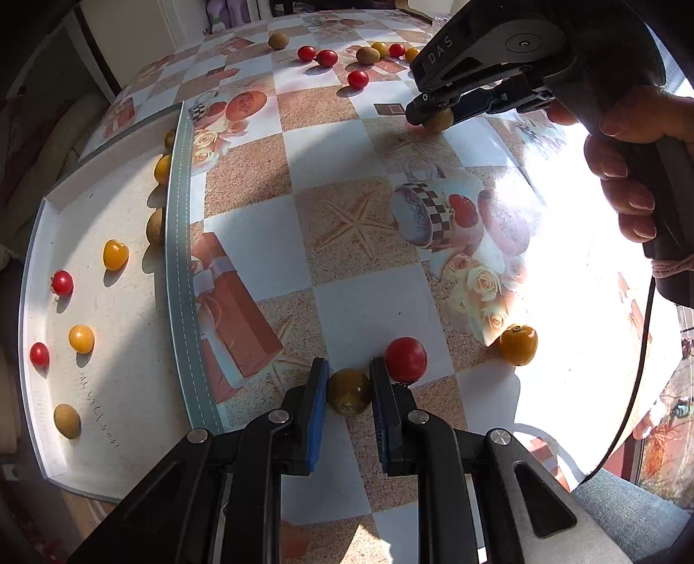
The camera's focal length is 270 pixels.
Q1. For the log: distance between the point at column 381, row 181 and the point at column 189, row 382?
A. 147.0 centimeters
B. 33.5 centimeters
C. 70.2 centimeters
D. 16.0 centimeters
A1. D

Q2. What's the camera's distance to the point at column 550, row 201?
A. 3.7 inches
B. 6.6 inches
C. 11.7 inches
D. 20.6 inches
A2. B

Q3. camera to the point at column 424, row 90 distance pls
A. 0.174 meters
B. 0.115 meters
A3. B

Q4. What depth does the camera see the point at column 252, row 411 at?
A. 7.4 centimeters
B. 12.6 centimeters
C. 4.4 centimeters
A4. B

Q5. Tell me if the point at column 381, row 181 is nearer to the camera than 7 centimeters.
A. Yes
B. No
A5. B

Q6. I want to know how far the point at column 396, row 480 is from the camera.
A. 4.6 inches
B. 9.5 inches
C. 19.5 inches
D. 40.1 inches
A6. A

